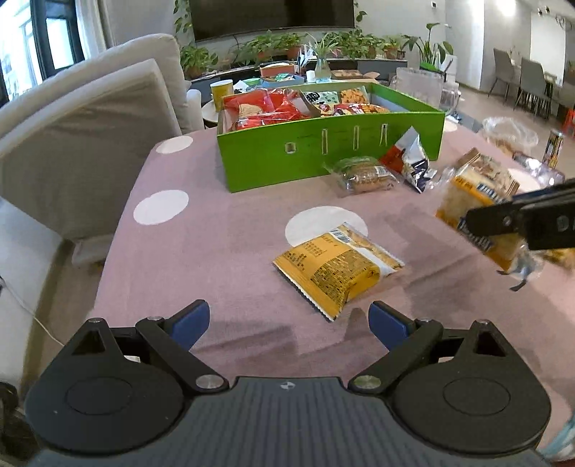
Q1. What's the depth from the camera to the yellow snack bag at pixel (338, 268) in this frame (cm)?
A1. 17.9

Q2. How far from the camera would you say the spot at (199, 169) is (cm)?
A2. 34.5

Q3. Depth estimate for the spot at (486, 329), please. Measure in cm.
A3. 7.5

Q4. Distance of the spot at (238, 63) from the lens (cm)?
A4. 206.3

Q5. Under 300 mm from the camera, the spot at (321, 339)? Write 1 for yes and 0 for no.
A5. 1

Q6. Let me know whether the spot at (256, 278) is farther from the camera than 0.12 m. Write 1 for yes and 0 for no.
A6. 1

